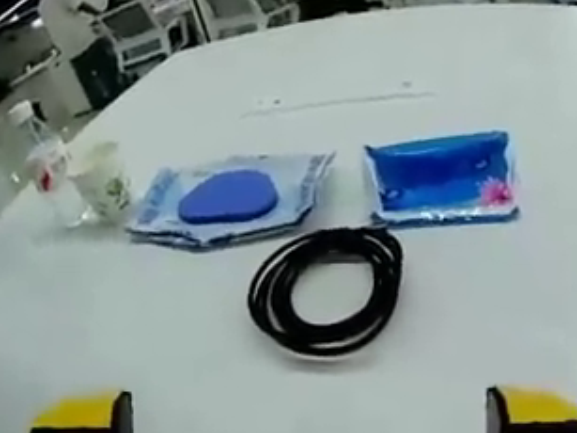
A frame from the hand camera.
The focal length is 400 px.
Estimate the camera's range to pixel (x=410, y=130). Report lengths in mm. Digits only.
430
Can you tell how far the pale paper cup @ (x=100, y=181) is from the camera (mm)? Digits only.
406
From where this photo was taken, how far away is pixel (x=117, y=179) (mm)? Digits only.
420
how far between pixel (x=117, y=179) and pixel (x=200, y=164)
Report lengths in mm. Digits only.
113
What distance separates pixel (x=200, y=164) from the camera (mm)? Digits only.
496
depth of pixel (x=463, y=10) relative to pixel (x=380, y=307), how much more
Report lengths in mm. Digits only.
577
